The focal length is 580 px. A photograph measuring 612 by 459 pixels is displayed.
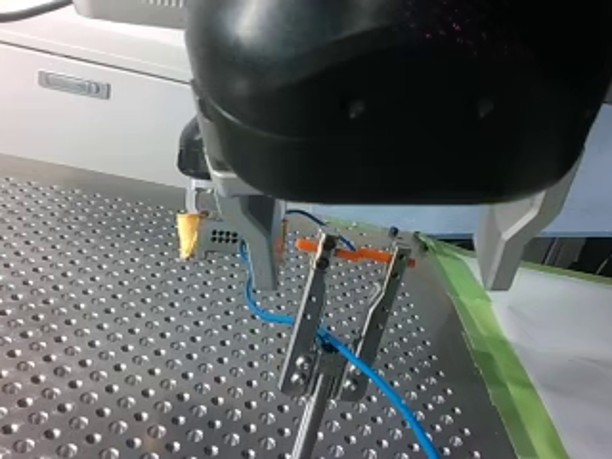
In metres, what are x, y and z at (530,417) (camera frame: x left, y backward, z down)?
(-0.159, -0.400, 0.133)

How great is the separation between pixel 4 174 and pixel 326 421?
1.376 feet

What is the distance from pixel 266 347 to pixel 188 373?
64 millimetres

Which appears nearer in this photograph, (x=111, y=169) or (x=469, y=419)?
(x=469, y=419)

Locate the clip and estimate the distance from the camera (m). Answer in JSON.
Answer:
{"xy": [310, 318], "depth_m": 0.195}

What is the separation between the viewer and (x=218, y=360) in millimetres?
388

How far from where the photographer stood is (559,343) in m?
0.52

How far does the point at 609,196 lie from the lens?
0.77 metres

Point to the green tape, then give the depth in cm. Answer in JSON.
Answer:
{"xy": [490, 370], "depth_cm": 44.6}

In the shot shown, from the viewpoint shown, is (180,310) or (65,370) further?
(180,310)

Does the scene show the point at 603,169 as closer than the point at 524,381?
No

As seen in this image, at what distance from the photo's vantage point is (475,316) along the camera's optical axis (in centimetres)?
52.7

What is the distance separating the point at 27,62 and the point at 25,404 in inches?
33.88

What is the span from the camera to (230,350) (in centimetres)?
39.7

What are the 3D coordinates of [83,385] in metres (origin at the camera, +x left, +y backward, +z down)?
(0.127, -0.339, 0.089)

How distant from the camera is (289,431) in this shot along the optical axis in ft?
1.11

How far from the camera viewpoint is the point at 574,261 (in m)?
1.22

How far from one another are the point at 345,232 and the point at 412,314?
0.554 feet

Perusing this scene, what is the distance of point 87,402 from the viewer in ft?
1.09
